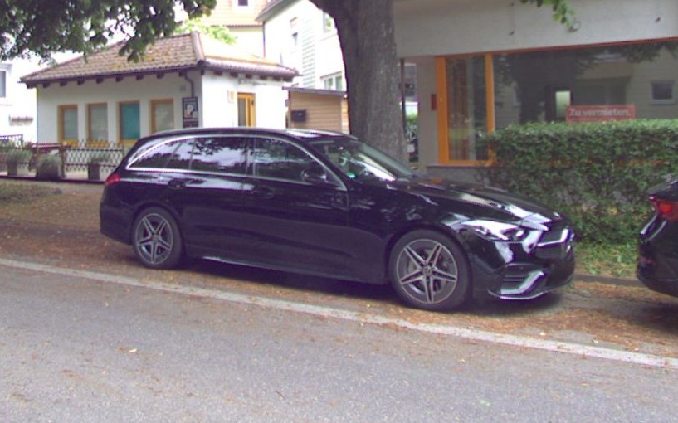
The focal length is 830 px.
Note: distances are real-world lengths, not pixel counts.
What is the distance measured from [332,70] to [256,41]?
1951 centimetres

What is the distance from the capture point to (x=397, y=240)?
7.19 m

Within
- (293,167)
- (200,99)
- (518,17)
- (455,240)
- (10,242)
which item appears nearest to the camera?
(455,240)

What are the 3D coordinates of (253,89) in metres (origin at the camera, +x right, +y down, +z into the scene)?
(-2.33, -3.23, 22.75)

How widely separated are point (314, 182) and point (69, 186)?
1160 centimetres

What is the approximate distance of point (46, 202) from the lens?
14.8 m

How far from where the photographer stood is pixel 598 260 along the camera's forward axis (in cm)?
888

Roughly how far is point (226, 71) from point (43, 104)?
6.16 m

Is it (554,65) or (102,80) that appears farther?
(102,80)

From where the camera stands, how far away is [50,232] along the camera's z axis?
11.2 meters

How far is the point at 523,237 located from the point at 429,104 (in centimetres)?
1053

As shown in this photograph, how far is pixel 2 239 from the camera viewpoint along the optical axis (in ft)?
34.2

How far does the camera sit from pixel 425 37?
1544cm

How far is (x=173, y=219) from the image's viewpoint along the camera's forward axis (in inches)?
322

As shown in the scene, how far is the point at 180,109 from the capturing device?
20.9 meters

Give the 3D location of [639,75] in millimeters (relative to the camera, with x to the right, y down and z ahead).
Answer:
(6059, -2805, 18696)

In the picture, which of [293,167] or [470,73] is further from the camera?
[470,73]

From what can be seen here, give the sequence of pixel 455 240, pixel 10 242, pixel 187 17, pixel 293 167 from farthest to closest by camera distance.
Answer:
pixel 187 17 > pixel 10 242 > pixel 293 167 > pixel 455 240

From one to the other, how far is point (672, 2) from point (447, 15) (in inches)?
135

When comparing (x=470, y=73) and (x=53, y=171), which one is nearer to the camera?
(x=470, y=73)

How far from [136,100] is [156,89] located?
28.6 inches

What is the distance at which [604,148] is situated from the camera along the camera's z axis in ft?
30.8

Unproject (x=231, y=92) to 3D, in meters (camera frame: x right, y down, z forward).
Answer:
(-2.78, -3.03, 21.70)
